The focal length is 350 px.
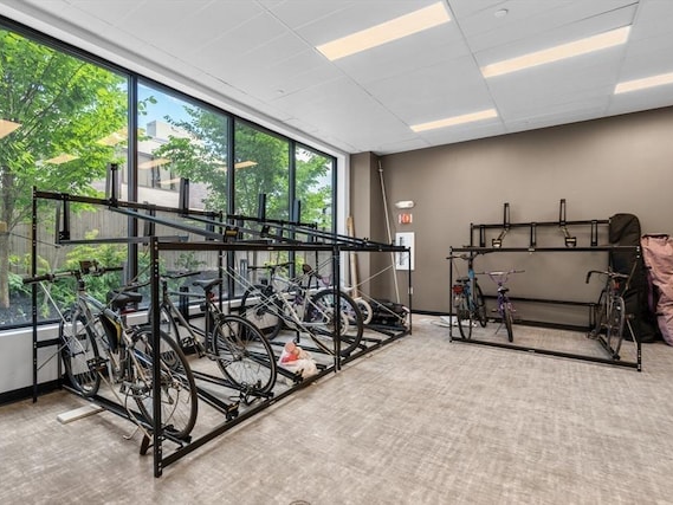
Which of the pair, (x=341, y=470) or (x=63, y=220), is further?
(x=63, y=220)

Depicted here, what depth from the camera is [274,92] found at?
4.12 metres

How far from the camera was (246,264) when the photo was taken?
4.33 m

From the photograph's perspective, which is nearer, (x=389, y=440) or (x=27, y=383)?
(x=389, y=440)

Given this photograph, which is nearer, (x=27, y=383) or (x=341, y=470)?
(x=341, y=470)

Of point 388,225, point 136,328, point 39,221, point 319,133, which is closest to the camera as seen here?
point 136,328

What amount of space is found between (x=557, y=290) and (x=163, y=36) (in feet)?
18.8

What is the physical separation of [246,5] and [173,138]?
1.86m

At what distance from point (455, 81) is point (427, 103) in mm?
602

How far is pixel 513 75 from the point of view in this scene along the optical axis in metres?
3.74

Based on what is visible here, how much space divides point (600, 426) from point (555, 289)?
326cm

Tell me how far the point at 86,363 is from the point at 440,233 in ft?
17.1

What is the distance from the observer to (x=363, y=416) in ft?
8.04

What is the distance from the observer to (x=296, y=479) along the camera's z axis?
5.85 feet

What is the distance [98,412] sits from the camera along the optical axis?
2471 millimetres

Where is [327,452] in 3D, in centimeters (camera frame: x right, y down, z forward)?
(-6, 116, 202)

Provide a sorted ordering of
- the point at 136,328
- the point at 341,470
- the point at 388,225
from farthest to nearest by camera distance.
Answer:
the point at 388,225 > the point at 136,328 > the point at 341,470

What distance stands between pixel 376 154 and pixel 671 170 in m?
4.17

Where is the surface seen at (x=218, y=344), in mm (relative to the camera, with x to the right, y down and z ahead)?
(-957, 744, 2793)

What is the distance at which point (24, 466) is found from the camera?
6.05ft

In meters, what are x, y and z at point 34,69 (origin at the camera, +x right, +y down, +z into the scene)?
(-2.54, -1.54, 2.87)

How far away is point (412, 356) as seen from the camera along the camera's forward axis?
3.85 metres

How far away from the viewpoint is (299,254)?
223 inches
